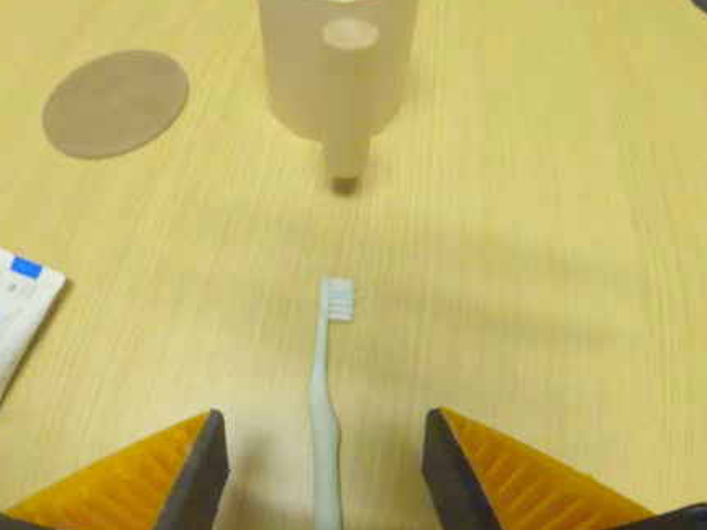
How far is the toothbrush located at (x=323, y=476) from where the picture was taken?
(1) 34.6 cm
(2) 18.9 cm
(3) 10.3 cm
(4) 5.6 cm
-> (2)
From this vantage point, how far off is the cup located at (x=337, y=33)?
(1) 5.5 cm
(2) 17.0 cm
(3) 8.0 cm
(4) 11.7 cm
-> (2)
Which sits further from the lens, point (x=530, y=61) or the desktop located at (x=591, y=245)?
(1) point (x=530, y=61)
(2) the desktop located at (x=591, y=245)
-> (1)
